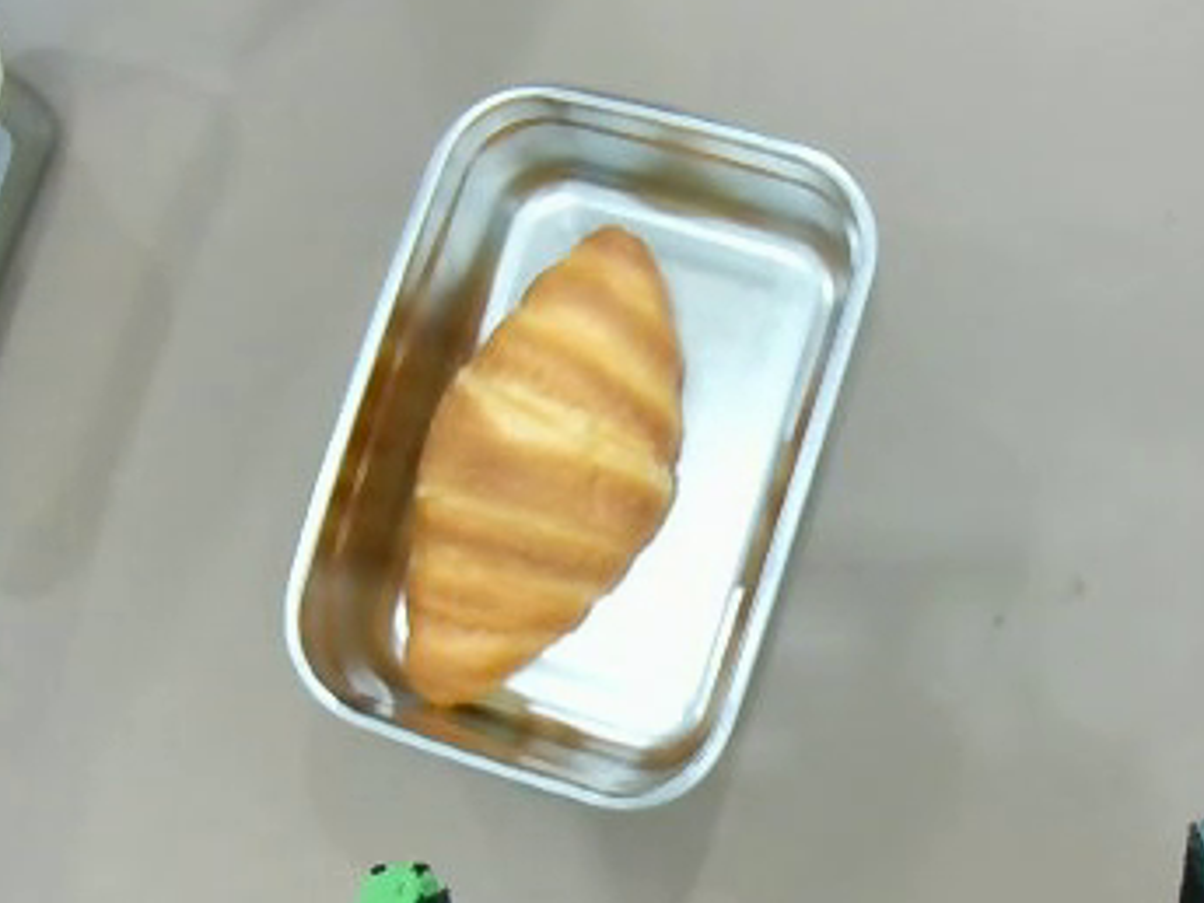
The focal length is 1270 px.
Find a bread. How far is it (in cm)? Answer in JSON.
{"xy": [551, 449], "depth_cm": 33.6}
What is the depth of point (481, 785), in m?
0.38
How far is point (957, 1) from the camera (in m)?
0.39
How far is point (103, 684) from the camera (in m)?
0.39
